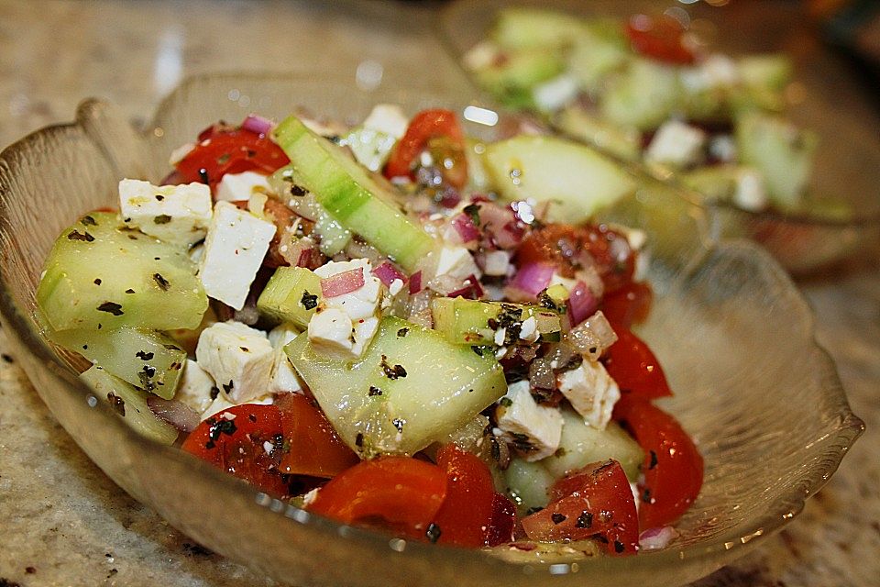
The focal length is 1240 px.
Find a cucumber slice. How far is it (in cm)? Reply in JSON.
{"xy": [399, 388], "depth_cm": 22.5}
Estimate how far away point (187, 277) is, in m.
0.237
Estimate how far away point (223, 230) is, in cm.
23.6
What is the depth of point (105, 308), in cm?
22.2
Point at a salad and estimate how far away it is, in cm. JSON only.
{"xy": [385, 329], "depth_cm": 23.2}
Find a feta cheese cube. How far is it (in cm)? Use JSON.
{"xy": [233, 253], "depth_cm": 23.6}
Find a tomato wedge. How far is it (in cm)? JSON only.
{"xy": [385, 495], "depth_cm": 21.0}
